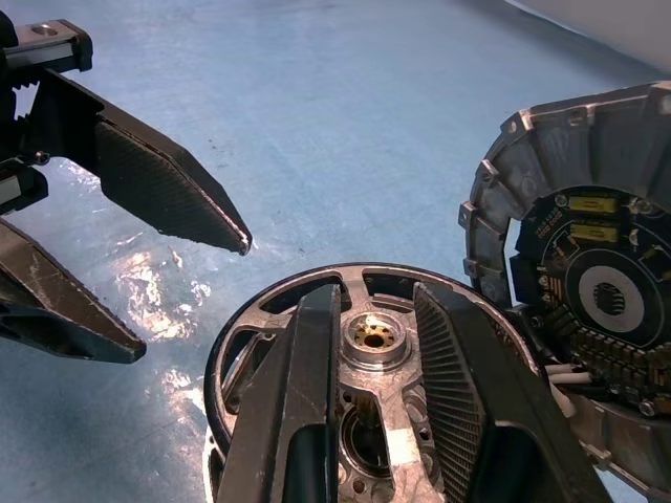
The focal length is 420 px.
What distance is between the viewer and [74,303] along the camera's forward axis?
85mm

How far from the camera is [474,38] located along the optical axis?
0.465m

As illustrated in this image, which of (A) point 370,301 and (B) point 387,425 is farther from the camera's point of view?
(A) point 370,301

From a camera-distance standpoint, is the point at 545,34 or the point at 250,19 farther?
the point at 545,34

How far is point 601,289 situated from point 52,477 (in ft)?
0.554

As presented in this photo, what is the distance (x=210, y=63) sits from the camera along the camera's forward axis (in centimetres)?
34.2

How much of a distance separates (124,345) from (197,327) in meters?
0.086

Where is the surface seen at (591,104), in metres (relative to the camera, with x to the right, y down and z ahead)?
(0.052, -0.029, 0.082)

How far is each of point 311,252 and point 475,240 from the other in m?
0.095

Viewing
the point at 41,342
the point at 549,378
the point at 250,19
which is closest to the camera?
the point at 41,342

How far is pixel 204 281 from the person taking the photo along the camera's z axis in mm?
189

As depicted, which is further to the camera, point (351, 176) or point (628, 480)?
point (351, 176)

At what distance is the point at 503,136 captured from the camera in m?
0.106

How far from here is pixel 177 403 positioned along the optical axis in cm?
15.0

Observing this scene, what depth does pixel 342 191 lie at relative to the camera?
0.244 metres

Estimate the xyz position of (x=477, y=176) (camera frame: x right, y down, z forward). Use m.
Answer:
(0.042, -0.021, 0.119)

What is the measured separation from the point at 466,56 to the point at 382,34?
0.293 feet

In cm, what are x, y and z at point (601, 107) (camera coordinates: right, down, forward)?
(5.3, -2.8, 8.0)

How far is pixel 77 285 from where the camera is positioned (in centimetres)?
8.6

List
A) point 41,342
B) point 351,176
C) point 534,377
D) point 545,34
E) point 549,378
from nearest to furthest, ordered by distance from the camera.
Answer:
point 534,377
point 41,342
point 549,378
point 351,176
point 545,34

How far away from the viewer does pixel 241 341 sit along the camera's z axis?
0.113m

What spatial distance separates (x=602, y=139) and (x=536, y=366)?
59 mm

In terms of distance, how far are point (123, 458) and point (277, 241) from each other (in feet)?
0.366
